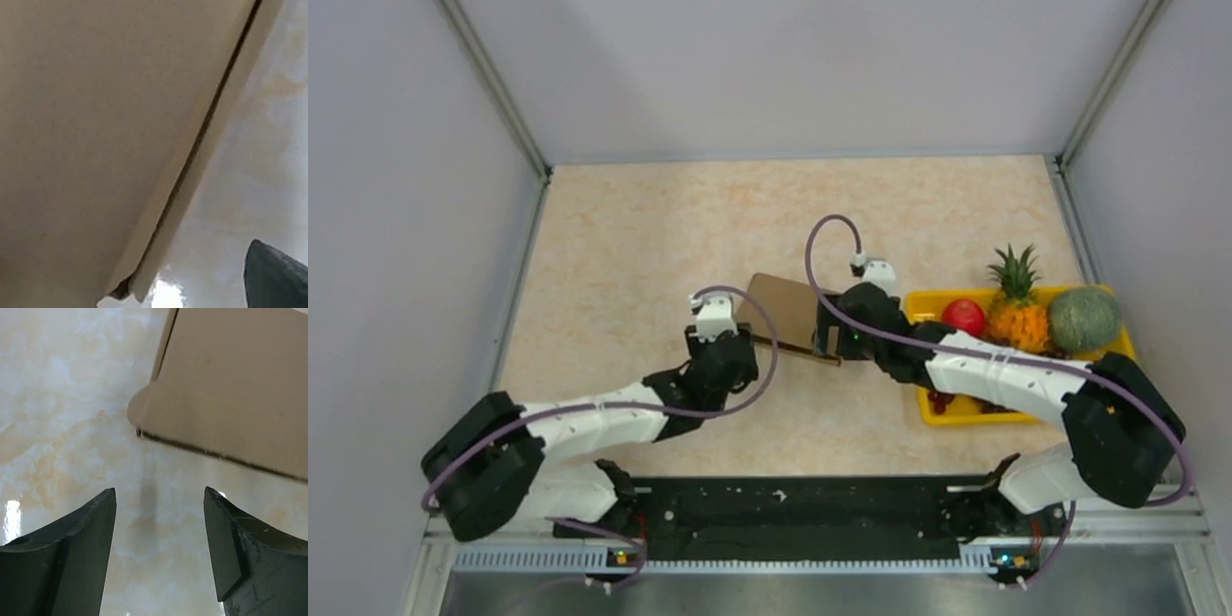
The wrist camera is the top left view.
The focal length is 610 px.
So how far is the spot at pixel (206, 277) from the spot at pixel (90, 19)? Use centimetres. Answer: Roughly 10.1 centimetres
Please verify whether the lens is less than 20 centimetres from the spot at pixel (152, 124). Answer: Yep
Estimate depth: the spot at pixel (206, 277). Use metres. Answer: Roughly 0.215 metres
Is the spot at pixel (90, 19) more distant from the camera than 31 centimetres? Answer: Nope
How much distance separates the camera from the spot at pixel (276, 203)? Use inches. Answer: Roughly 8.2 inches
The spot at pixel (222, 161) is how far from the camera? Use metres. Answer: Roughly 0.212 metres
